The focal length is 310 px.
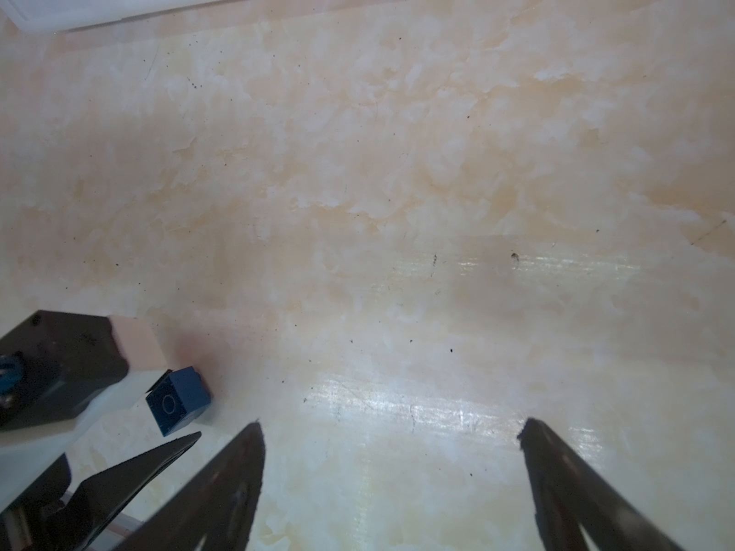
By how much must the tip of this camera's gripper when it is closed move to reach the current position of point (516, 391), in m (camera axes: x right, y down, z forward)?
(0.077, 0.014, 0.074)

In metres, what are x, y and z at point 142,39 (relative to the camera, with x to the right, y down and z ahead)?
(-0.195, -0.193, 0.279)

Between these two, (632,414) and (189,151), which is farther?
(189,151)

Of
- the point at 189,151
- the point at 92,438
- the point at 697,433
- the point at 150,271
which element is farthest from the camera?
the point at 92,438

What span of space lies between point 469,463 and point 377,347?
8.3 centimetres

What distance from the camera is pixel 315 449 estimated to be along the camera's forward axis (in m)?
0.222

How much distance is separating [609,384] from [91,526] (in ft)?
0.881

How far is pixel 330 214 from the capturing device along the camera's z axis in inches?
8.37

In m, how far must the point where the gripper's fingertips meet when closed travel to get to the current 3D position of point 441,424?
0.106

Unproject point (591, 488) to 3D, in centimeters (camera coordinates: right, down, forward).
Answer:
(4.9, 4.3, 6.4)

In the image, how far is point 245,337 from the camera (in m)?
0.243

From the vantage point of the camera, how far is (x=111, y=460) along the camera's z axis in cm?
30.6

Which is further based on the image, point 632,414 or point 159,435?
point 159,435

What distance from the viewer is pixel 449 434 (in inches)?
7.30

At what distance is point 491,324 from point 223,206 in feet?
0.698

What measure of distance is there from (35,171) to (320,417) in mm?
384

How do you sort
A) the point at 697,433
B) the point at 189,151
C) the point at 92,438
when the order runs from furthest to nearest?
the point at 92,438 → the point at 189,151 → the point at 697,433

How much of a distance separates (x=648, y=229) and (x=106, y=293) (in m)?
0.412

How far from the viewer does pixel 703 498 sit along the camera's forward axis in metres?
0.139

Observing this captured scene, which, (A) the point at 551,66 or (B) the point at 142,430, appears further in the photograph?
(B) the point at 142,430

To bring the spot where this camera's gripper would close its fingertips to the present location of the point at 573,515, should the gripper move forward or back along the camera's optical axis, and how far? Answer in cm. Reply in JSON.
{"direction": "back", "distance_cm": 2.8}

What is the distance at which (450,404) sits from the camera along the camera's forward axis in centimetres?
18.5

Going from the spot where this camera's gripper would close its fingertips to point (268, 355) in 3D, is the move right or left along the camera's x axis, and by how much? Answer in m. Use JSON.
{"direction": "left", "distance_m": 0.078}

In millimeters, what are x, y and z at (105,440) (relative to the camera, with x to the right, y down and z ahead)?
(-237, 141, 309)

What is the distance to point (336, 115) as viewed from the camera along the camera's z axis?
0.209 m

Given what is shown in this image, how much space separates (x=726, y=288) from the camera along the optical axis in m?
0.132

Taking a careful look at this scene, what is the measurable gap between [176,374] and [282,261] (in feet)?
0.374
